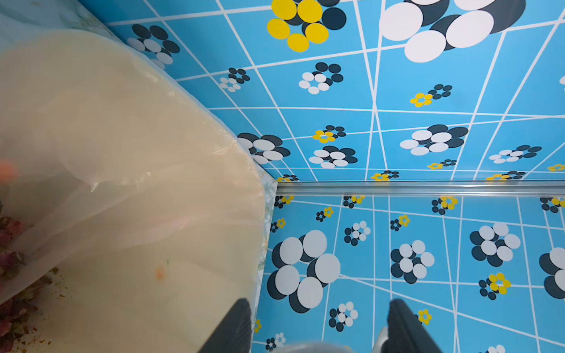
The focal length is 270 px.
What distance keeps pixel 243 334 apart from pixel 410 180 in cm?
76.4

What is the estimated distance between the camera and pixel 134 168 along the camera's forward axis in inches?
9.07

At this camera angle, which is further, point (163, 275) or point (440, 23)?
point (440, 23)

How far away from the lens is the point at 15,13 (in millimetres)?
315

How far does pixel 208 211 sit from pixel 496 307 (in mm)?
722

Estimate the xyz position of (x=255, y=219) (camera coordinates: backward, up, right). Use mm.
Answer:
(-261, -37, -23)

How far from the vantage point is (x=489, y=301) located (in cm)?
60.7

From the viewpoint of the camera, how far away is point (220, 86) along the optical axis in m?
0.519

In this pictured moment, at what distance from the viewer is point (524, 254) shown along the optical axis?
1.985 feet

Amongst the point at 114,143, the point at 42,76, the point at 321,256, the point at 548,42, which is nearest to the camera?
the point at 42,76

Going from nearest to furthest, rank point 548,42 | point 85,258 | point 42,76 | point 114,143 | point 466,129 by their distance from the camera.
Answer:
point 42,76, point 114,143, point 85,258, point 548,42, point 466,129

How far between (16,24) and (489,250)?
0.942 m

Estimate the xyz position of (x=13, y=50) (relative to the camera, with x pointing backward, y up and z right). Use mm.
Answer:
(-102, 41, -91)

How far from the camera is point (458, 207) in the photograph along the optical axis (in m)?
0.705

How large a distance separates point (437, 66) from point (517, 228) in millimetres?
531

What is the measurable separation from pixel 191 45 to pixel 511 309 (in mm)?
856

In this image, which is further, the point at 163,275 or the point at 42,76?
the point at 163,275

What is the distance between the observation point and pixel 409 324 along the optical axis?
0.253 feet

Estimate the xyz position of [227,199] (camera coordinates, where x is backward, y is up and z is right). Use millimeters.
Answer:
(-261, -20, -50)

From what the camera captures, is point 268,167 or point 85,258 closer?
point 85,258

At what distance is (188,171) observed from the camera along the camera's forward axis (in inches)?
9.41

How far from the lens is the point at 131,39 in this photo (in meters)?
0.454

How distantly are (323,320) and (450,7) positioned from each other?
74.3cm
